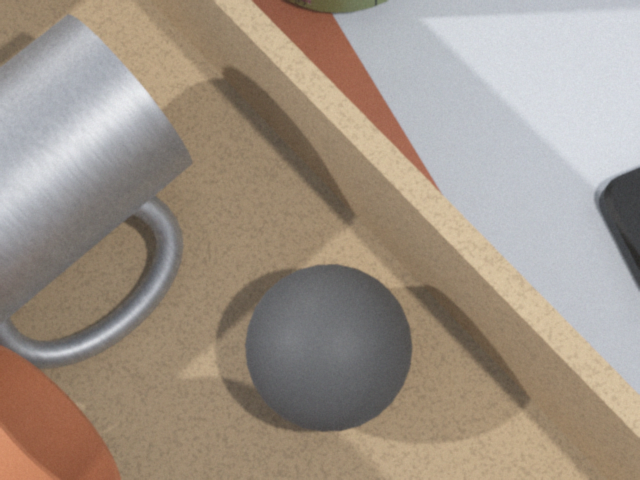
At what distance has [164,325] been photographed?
1.297ft

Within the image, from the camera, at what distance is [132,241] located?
1.325ft

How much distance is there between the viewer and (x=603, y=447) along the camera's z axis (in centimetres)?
35.2

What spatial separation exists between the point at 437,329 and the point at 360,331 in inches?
2.48

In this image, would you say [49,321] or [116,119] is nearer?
[116,119]

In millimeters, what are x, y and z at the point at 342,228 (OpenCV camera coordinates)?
(9, -4, 404)

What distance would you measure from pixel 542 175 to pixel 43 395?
20.3 cm

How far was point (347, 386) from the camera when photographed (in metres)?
0.338

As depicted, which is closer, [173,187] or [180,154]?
[180,154]

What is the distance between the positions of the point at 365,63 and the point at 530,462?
16.7 cm

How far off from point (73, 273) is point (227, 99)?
0.295ft

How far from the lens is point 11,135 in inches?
13.05

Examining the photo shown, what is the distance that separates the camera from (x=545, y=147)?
41.7cm

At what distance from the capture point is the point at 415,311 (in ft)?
1.297

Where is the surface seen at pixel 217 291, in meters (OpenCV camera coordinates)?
(-0.038, 0.019, 0.398)

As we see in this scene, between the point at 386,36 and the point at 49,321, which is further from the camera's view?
the point at 386,36

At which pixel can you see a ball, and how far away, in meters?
[328,347], 0.336 meters

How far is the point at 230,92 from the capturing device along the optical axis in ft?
1.376
